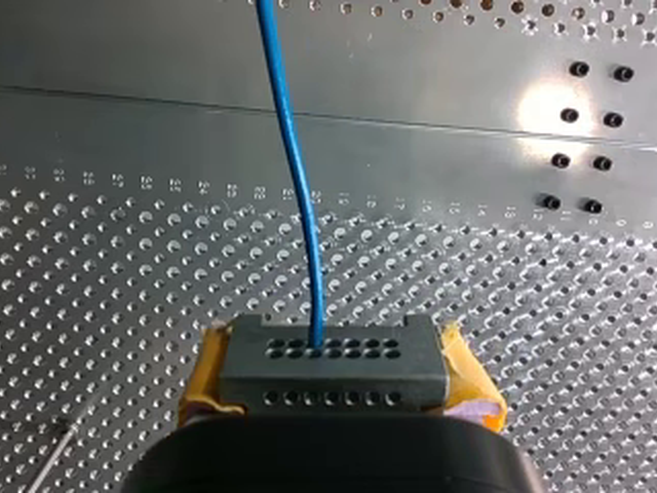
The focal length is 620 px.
Query: How far away does the spot at 235,311 sit from the point where this was shot? Answer in centimeters. Answer in a sentence.
Result: It's about 46.4 cm away.
Query: How far away does the spot at 639,337 sit from the point where this was shot? Answer in centimeters. Answer in a sentence.
Result: It's about 47.6 cm away.
Query: How far away does the spot at 621,109 sit from the point where this was shot? Answer in centimeters. Answer in a sentence.
Result: It's about 42.7 cm away.
